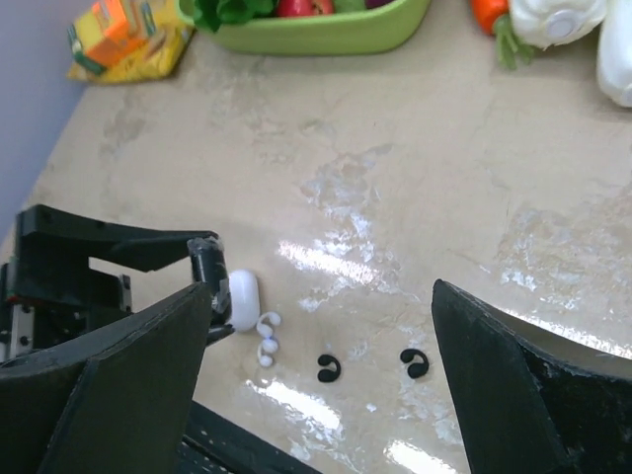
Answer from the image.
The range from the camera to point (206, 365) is 0.43 m.
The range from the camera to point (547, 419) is 0.07 m.
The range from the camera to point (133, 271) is 0.50 m.
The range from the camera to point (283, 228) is 0.45 m.
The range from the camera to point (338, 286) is 0.40 m.
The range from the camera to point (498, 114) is 0.40 m.
